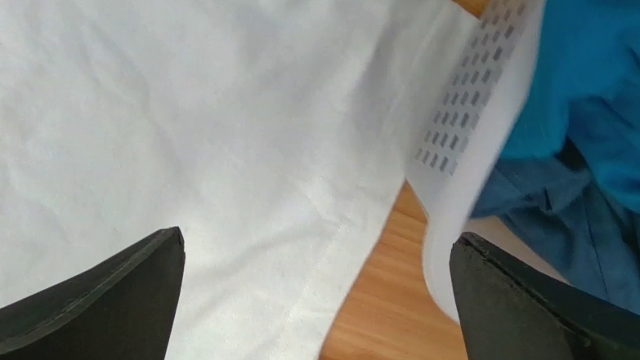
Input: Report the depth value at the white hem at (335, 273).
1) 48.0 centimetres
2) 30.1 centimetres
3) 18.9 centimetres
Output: 2)
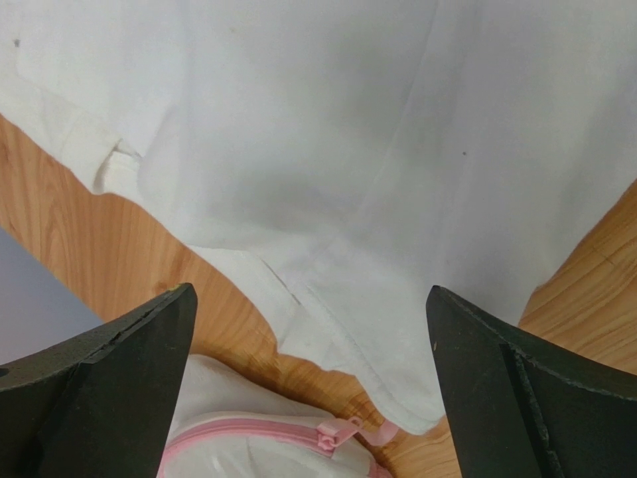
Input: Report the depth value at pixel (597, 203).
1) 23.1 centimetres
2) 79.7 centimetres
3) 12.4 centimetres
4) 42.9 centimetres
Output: 3)
